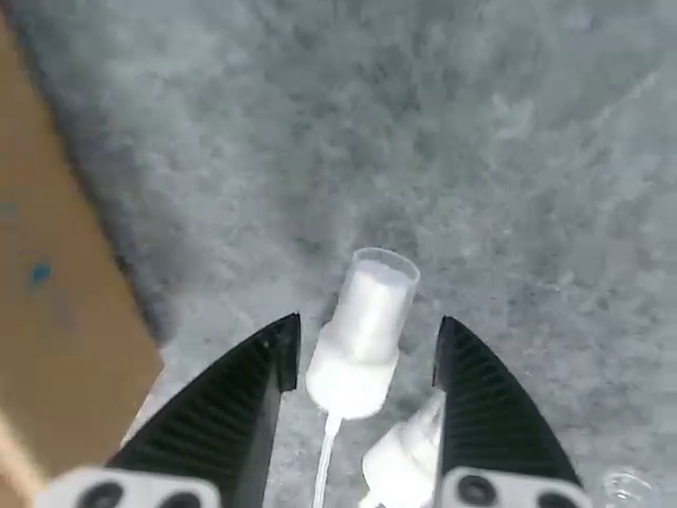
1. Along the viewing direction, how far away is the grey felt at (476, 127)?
~116 mm
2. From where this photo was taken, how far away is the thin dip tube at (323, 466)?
~168 mm
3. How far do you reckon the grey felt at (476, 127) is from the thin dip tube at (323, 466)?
~124 mm
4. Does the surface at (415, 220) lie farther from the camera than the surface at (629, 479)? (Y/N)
N
